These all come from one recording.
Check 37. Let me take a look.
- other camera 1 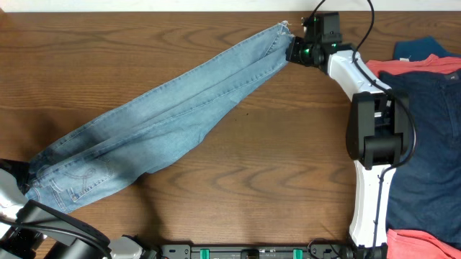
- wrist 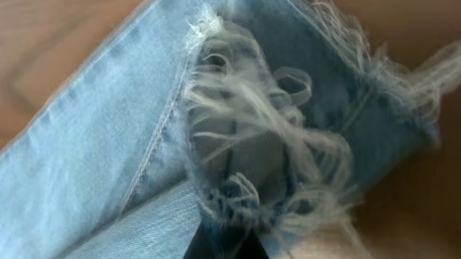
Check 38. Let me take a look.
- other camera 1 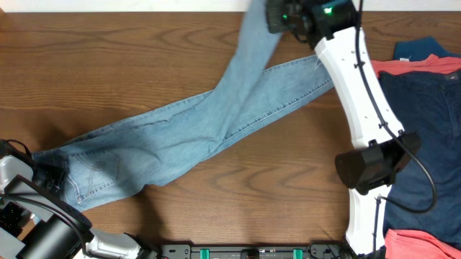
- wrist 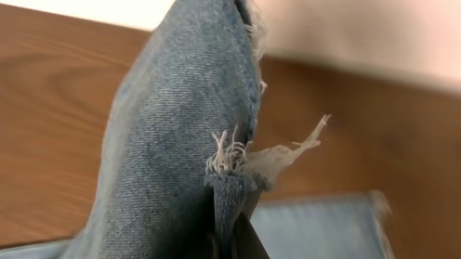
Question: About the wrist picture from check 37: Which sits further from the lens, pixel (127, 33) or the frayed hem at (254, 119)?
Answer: Pixel (127, 33).

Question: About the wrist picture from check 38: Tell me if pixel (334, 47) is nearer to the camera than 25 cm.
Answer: No.

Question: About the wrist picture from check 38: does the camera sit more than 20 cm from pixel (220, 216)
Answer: No.

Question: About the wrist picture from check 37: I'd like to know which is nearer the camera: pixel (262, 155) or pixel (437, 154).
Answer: Pixel (437, 154).

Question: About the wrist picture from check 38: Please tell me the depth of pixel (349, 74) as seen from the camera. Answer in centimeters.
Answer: 40.3 cm.

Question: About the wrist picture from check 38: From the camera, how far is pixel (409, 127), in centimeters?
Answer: 38.4 cm.

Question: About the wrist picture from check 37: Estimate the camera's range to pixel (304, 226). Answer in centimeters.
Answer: 11.8 cm.

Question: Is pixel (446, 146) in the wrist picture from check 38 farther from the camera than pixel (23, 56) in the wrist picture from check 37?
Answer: Yes.

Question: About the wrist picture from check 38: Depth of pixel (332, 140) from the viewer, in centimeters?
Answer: 37.9 cm.

